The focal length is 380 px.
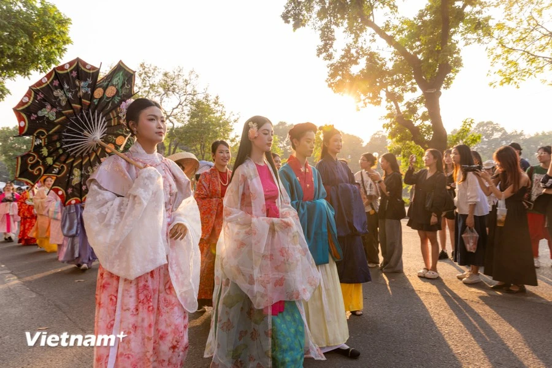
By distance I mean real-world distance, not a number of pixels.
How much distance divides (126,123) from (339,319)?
240cm

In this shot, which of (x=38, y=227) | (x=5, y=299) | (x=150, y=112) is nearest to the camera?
(x=150, y=112)

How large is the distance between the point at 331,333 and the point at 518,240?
317 cm

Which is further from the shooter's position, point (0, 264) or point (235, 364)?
point (0, 264)

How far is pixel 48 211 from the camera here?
10273mm

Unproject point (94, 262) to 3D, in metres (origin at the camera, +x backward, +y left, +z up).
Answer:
(-8.50, 4.04, -1.74)

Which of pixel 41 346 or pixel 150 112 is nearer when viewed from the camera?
pixel 150 112

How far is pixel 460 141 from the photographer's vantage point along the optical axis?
17797mm

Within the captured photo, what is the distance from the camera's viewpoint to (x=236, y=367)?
9.47 ft

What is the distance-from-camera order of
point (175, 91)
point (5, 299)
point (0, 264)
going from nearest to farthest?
1. point (5, 299)
2. point (0, 264)
3. point (175, 91)

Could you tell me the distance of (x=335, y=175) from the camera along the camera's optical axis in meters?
4.02

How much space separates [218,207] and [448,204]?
348 cm

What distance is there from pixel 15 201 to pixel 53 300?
10.1 m

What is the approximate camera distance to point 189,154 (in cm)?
458

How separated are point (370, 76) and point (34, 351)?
1548cm

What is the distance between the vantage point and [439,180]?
5.86 meters

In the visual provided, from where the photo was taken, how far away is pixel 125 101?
274 centimetres

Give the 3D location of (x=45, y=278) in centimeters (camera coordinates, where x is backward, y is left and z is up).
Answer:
(-677, 409, -167)

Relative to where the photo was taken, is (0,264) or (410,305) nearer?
(410,305)

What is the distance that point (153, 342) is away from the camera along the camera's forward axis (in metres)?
2.31

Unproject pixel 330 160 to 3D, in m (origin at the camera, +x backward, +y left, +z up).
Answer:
(-4.07, -0.58, 0.25)

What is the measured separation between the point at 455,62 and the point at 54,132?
1520cm

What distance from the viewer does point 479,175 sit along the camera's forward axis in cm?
530
